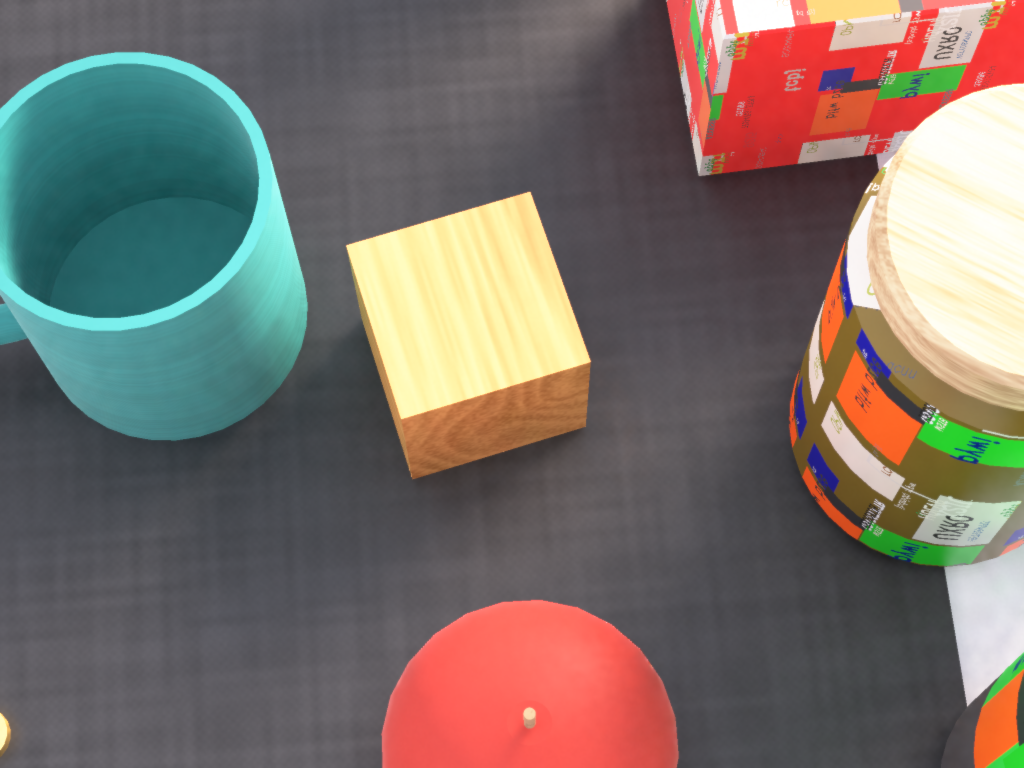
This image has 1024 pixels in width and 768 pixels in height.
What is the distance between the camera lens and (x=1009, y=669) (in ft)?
1.42

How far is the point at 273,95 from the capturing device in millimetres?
546

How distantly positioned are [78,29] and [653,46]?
6.30 inches

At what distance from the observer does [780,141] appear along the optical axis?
52.3 cm

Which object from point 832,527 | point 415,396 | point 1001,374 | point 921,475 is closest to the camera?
point 1001,374

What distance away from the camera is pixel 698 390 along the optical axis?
0.52 m

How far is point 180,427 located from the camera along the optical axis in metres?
0.50

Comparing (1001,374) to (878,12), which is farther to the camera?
(878,12)

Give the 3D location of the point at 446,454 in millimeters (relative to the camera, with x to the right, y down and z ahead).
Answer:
(-16, 18, 498)

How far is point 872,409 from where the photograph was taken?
42.7 cm

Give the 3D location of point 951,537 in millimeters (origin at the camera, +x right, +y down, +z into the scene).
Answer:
(104, 36, 468)

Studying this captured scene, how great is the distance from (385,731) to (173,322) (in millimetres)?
103

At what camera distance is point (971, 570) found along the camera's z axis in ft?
1.64

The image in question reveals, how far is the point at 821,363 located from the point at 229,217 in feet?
0.56

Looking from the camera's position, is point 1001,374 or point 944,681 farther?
point 944,681

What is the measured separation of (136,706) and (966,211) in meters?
0.23

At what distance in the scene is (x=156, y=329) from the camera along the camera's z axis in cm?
44.4
